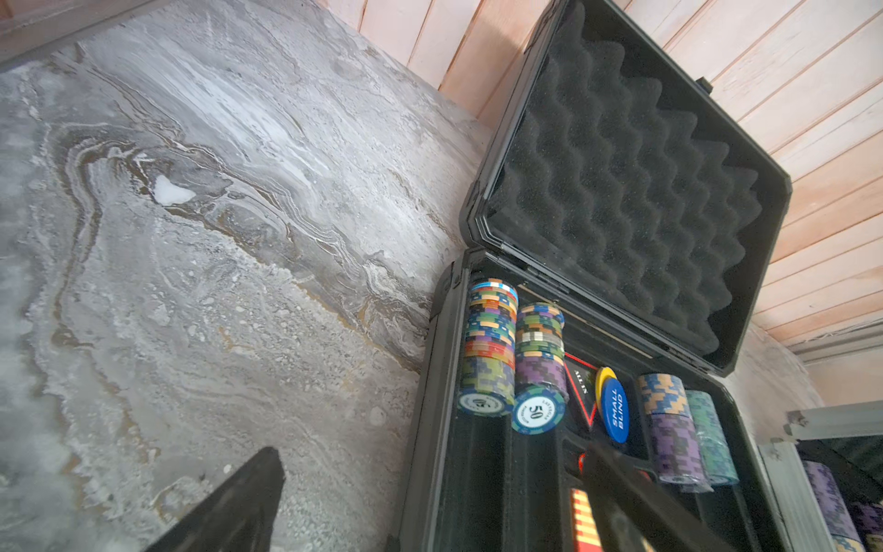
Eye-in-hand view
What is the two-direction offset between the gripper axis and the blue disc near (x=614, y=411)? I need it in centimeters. The gripper should go 14.8 cm right and 11.4 cm down.
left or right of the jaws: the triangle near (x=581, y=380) From what I can see, right.
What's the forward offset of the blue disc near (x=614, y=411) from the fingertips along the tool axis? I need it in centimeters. Around 11.9 cm to go.
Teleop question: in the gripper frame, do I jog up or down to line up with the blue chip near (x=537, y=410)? Move the gripper down.
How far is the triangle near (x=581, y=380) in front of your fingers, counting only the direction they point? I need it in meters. That'd be 0.133 m.
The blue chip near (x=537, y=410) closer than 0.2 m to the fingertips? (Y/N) Y
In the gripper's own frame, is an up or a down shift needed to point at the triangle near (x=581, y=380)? In the gripper frame, the vertical direction toward the triangle near (x=581, y=380) is down.
